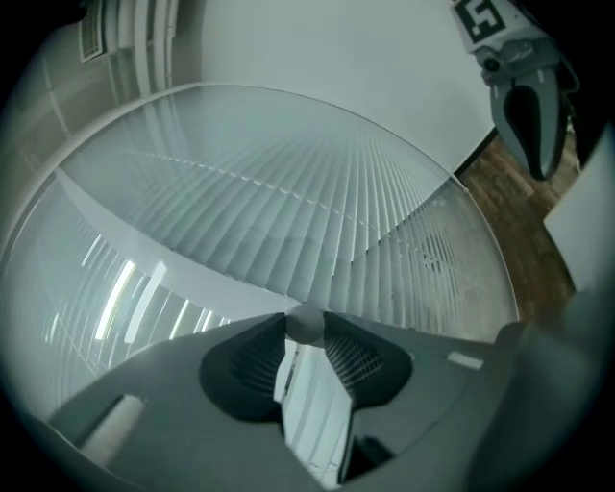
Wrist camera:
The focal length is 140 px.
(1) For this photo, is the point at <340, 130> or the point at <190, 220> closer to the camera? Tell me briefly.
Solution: The point at <190, 220>, I think.
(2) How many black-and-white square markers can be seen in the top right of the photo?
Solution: There is one black-and-white square marker.
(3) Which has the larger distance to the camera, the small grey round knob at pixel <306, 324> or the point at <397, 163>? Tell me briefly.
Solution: Probably the point at <397, 163>.
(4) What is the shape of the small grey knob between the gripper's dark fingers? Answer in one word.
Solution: Round
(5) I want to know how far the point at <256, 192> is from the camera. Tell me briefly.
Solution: Roughly 20.0 centimetres from the viewpoint.
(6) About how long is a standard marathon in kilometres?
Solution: About 42.2 kilometres
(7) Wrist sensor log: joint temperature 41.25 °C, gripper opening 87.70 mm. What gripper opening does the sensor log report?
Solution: 87.70 mm
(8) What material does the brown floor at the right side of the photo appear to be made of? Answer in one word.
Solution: Wood
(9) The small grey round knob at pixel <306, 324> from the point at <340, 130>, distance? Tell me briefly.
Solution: It comes to 58.3 centimetres.
